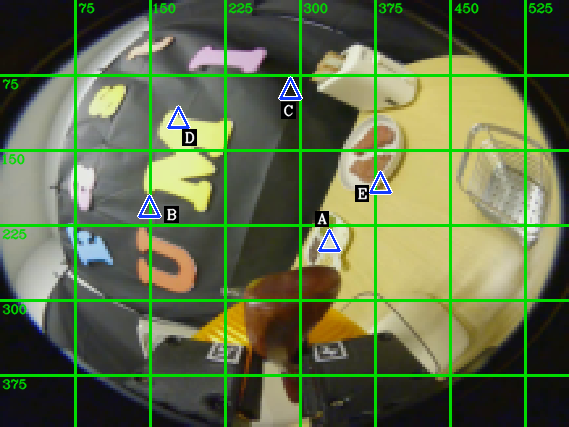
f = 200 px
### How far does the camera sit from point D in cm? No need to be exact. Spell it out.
fifty-five centimetres

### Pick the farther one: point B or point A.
point B

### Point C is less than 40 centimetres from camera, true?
no

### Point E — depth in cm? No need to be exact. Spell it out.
thirty-four centimetres

